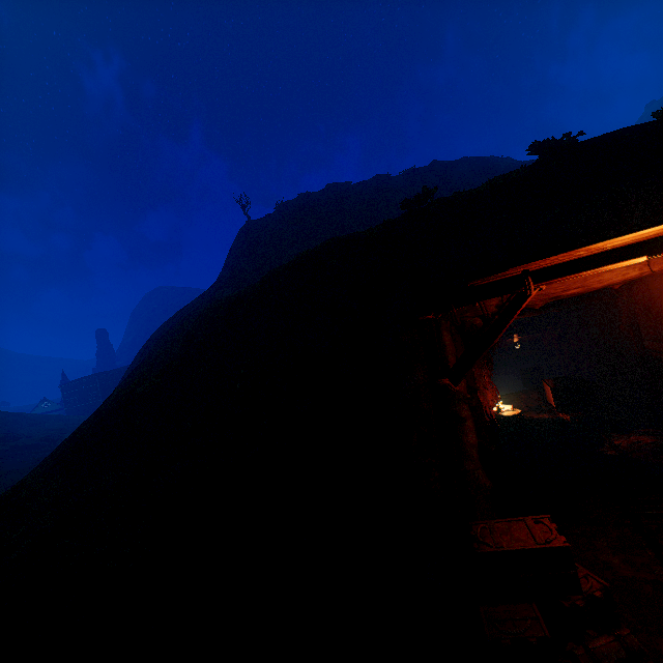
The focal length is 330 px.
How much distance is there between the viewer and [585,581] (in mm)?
4141

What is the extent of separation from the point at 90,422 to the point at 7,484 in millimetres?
23132

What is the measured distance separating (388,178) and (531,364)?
24.8 meters

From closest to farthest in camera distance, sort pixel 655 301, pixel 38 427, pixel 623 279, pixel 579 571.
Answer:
pixel 579 571, pixel 623 279, pixel 655 301, pixel 38 427

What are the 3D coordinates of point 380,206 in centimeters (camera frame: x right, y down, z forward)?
(503, -1277, 3391)

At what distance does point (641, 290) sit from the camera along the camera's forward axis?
6.91 m

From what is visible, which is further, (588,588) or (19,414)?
(19,414)

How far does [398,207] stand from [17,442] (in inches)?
2186

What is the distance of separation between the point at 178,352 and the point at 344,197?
1070 inches

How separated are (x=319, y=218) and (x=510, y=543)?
3373 cm

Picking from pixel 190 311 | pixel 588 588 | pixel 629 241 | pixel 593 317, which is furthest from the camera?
pixel 190 311

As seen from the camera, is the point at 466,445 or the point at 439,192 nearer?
the point at 466,445

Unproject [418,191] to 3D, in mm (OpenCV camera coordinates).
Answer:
(9337, -15151, 35781)

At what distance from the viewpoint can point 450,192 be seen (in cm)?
3591

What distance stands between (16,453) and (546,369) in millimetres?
56746

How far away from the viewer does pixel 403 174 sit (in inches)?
1506

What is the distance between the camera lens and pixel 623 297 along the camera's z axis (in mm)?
9195

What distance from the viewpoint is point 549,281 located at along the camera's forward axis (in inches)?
155

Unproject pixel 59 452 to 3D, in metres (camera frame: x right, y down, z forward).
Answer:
(-9.14, 4.06, 11.14)

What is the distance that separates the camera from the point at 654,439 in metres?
8.07

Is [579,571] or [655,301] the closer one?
[579,571]

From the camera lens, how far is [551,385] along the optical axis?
35.9ft

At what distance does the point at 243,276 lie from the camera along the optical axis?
104 feet
